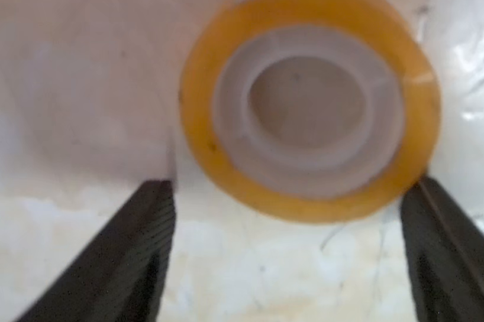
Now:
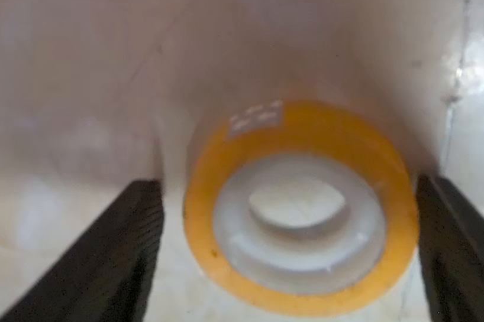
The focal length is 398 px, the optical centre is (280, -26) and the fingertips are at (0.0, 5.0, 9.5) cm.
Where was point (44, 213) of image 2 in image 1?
[6, 148]
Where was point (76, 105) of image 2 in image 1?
[30, 29]
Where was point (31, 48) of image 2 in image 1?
out of view
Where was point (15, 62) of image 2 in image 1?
out of view
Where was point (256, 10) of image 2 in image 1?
out of view
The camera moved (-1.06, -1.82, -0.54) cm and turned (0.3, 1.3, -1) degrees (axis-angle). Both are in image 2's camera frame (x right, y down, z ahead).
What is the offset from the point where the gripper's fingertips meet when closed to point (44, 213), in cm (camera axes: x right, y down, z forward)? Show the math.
In image 1: (6, 148)
Lens distortion: small
Corrected for the turn = (6, 148) rotated by (-0.3, -1.3, 1) degrees = (-11, 148)
Disparity in y = 148 - 213 = -65 px
Pixels from centre = 148 - (-26) = 174 px
Depth = (focal length * move down - pixels from centre * move ahead) / disparity = (398 * (-1.82) - 174 * (-0.54)) / (-65) = (-724.36 - (-93.96)) / (-65) = -630.4 / (-65) = 9.7 cm
Right of the camera ~ -5.8 cm
Down from the camera ~ 5.5 cm
From the fingertips = (right, down, depth) - fingertips = (-5.8, 5.5, 9.7) - (0.0, 5.0, 9.5) = (-5.8, 0.5, 0.2) cm
Between the fingers? no
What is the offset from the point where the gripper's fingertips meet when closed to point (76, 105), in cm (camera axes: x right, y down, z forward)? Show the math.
In image 1: (30, 29)
Lens distortion: small
Corrected for the turn = (30, 29) rotated by (-0.3, -1.3, 1) degrees = (16, 27)
Disparity in y = 27 - 105 = -78 px
Pixels from centre = 27 - (-26) = 53 px
Depth = (focal length * move down - pixels from centre * move ahead) / disparity = (398 * (-1.82) - 53 * (-0.54)) / (-78) = (-724.36 - (-28.62)) / (-78) = -695.74 / (-78) = 8.9 cm
Right of the camera ~ -4.6 cm
Down from the camera ~ 2.7 cm
From the fingertips = (right, down, depth) - fingertips = (-4.6, 2.7, 8.9) - (0.0, 5.0, 9.5) = (-4.6, -2.3, -0.6) cm
Between the fingers? no
